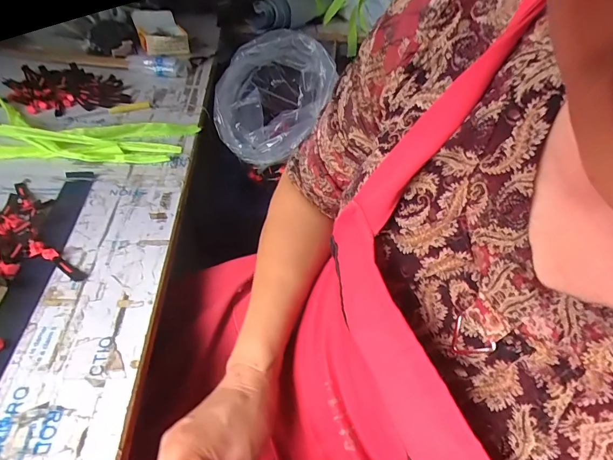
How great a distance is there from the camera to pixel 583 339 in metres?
0.175

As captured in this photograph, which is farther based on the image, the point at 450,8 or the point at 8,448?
the point at 8,448

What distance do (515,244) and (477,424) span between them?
0.094 m

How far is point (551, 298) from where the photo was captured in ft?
0.615

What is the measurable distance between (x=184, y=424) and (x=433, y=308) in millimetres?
199

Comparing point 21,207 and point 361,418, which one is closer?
point 361,418

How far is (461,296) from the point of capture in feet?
0.714

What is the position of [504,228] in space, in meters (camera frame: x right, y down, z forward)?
(0.103, -0.001, 0.203)

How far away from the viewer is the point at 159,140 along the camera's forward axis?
66.0cm

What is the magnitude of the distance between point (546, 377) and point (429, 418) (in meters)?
0.059

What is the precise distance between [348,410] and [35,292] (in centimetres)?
37.6

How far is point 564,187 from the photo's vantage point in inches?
7.13

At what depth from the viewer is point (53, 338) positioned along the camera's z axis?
0.404 meters

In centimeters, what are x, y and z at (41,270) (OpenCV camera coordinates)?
(-31.4, 4.8, 46.0)

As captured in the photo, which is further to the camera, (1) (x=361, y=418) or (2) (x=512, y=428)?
(1) (x=361, y=418)

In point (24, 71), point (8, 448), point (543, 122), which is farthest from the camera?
point (24, 71)

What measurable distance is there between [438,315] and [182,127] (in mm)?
606

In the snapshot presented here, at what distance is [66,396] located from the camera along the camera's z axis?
36.5cm

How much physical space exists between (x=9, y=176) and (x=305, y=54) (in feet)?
1.799

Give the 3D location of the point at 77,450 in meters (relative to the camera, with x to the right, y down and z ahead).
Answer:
(-0.198, 0.191, 0.337)

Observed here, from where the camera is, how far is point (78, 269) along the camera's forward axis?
46.7 cm

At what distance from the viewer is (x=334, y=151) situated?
327mm

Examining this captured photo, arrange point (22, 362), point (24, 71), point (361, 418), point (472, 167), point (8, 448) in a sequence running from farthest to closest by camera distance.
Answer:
point (24, 71) > point (22, 362) > point (8, 448) > point (361, 418) > point (472, 167)
